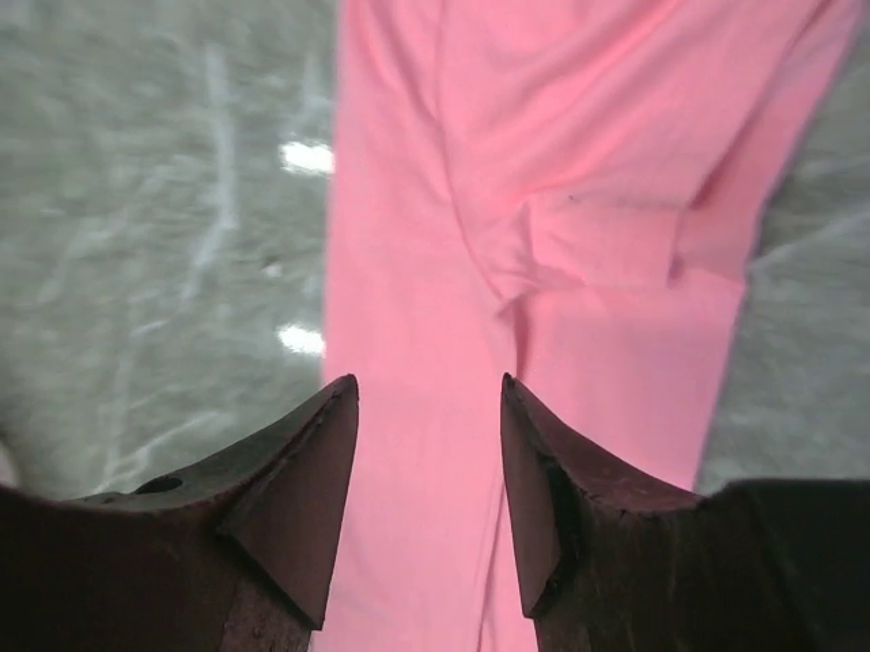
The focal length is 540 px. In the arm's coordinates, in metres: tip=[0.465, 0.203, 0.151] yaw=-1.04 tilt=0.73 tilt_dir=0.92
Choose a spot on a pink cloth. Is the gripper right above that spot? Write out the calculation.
Pink cloth: pixel (560, 166)
Going straight down, the gripper lands at: (521, 307)
Gap right in the picture ≈ 0.017 m
Gap up in the picture ≈ 0.069 m
Picture right, in the arm's axes = (cos(yaw), sin(yaw)) = (cos(-1.04), sin(-1.04)) = (0.506, -0.862)
Picture up, in the arm's axes = (-sin(yaw), cos(yaw)) = (0.862, 0.506)
Move = gap right * picture right + gap up * picture up = 0.017 * (0.506, -0.862) + 0.069 * (0.862, 0.506) = (0.068, 0.020) m
Goal = tip + move = (0.465, 0.203) + (0.068, 0.020) = (0.533, 0.223) m
Distance to move = sqrt(0.068^2 + 0.020^2) = 0.071 m
Lined up (within 0.02 m)? 0.071 >= 0.02, so no
